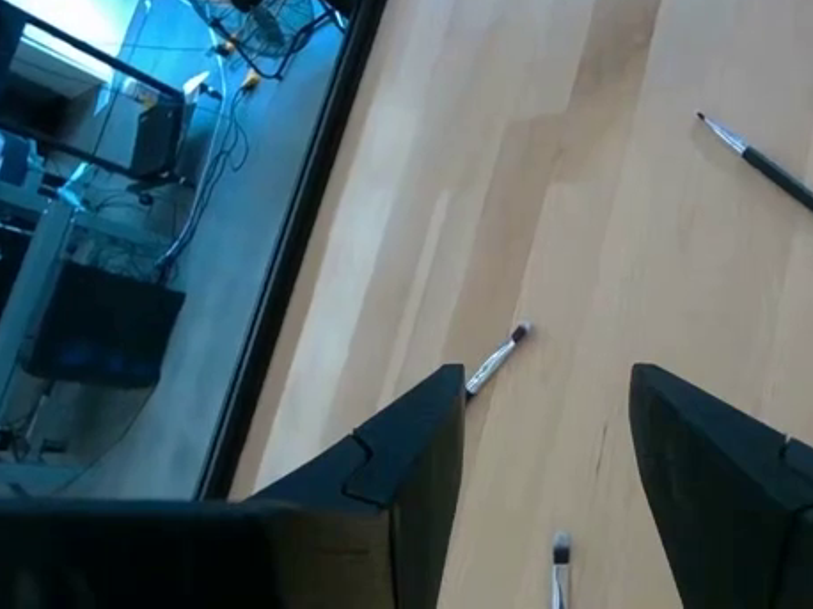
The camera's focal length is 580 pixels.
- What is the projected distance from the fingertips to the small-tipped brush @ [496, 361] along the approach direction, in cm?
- Around 20.0 cm forward.
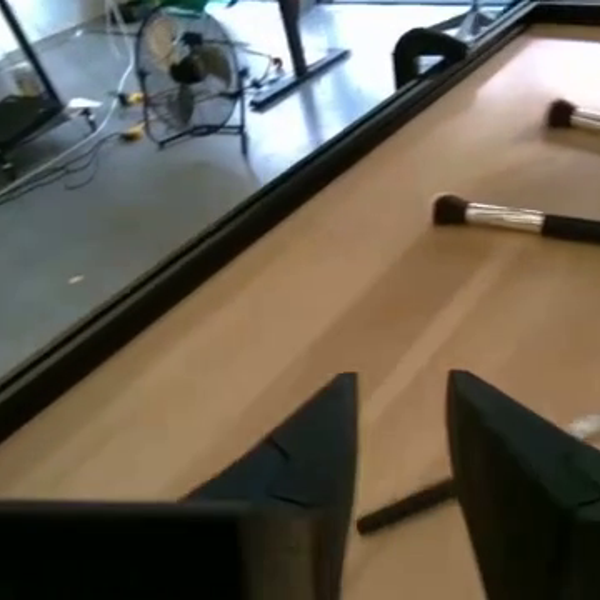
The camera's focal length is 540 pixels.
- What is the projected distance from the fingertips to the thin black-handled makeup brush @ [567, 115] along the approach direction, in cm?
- Around 35.0 cm forward.
